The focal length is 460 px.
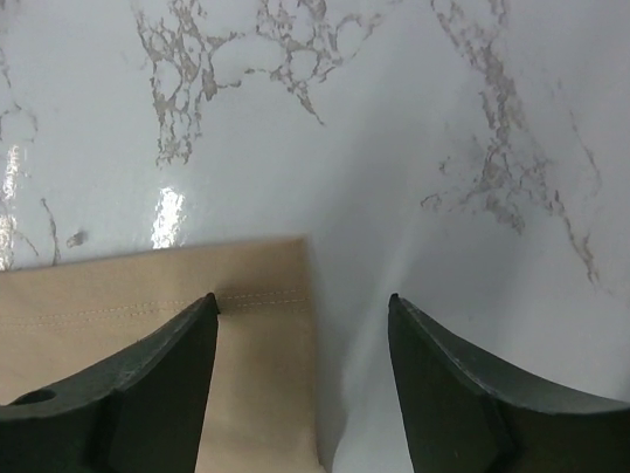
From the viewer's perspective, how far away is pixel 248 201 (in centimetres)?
15.2

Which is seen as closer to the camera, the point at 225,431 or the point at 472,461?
the point at 472,461

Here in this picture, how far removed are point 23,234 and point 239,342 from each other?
0.09m

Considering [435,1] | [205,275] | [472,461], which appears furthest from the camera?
[205,275]

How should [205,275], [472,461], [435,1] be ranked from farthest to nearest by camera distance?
[205,275] > [435,1] > [472,461]

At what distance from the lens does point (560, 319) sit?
149 millimetres

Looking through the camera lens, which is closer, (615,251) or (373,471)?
(615,251)

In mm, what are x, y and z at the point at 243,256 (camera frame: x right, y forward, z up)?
(-24, 155, -7)

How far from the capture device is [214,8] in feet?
0.47

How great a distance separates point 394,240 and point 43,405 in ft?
0.36

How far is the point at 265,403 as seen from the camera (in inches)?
6.44

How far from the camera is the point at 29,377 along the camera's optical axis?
17.2cm

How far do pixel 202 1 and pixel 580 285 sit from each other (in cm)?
15.0

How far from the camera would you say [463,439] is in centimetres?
7.8

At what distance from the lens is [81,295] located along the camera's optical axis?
0.538ft

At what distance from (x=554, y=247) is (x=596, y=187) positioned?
0.02 m

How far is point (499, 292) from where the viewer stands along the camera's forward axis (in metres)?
0.15

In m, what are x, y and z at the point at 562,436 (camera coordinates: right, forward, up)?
(0.026, 0.048, -0.021)

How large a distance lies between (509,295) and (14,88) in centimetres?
18.0

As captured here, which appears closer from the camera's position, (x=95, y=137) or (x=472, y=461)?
(x=472, y=461)

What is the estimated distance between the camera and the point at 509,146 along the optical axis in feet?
0.47

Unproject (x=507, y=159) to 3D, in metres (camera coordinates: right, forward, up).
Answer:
(0.060, 0.142, 0.024)

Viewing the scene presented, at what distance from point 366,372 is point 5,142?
150mm
